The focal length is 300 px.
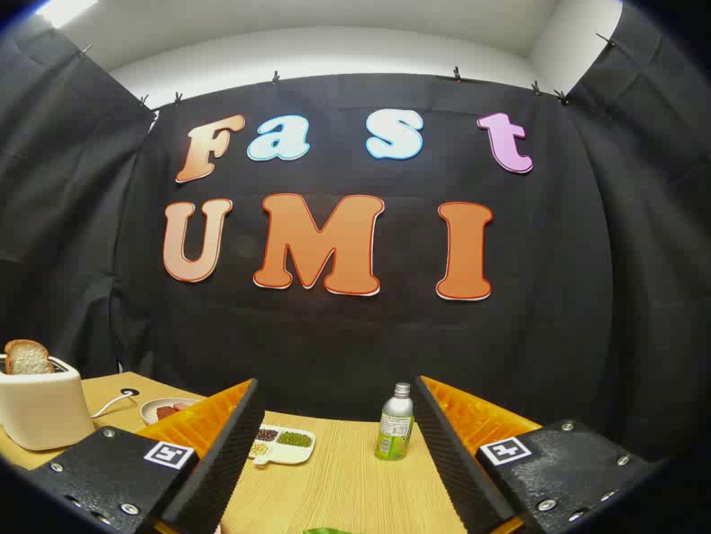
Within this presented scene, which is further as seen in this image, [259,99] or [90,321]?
[259,99]

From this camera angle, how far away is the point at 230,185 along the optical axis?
922 millimetres

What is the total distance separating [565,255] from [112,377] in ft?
4.743

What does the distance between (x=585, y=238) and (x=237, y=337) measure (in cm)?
115.7

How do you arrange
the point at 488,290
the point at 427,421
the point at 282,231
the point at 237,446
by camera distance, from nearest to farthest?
the point at 237,446, the point at 427,421, the point at 488,290, the point at 282,231

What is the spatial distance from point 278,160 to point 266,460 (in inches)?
37.79

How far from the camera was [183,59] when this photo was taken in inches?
46.71

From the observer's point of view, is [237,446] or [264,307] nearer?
[237,446]

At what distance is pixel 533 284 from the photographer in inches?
29.35

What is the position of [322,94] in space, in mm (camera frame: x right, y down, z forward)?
(-119, -759, 950)

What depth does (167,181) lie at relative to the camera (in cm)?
97.6

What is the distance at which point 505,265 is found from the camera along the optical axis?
76.6cm

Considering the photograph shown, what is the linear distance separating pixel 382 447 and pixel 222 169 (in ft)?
3.508

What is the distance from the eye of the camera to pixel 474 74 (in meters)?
0.961

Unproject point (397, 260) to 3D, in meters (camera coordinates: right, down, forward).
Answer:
(0.116, -0.021, 0.802)

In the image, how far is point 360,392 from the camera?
0.747m

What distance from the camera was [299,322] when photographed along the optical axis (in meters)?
0.804
